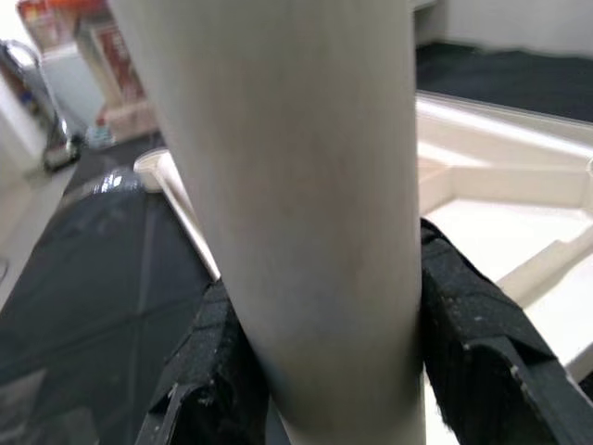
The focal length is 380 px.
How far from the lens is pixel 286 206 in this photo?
5.2 cm

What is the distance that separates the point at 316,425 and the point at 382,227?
0.045 metres

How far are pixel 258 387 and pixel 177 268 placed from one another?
25.0 centimetres

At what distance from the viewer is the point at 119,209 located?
0.394 meters

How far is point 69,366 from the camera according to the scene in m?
0.238

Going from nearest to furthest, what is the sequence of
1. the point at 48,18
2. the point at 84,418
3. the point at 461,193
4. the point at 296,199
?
1. the point at 296,199
2. the point at 84,418
3. the point at 461,193
4. the point at 48,18

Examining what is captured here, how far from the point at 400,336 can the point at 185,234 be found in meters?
0.305

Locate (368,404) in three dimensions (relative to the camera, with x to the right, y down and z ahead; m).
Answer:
(0.014, 0.036, 0.071)

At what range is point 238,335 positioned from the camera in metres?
0.067

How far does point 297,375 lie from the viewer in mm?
66

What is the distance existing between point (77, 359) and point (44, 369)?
0.019 m

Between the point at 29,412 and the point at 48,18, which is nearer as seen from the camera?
the point at 29,412

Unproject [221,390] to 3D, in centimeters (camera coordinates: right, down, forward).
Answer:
(-1.2, 2.8, 5.9)

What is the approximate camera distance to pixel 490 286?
6.5 cm

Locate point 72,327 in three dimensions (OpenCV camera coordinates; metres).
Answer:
(-0.160, 0.079, 0.265)

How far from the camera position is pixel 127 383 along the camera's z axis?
0.737ft

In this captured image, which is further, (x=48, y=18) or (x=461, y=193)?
(x=48, y=18)

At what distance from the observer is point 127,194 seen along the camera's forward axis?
16.61 inches

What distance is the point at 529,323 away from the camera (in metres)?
0.059

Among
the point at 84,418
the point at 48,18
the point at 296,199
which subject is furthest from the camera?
the point at 48,18

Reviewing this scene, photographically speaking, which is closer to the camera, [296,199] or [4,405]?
[296,199]

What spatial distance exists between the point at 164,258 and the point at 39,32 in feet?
2.985

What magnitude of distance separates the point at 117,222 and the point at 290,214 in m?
0.370
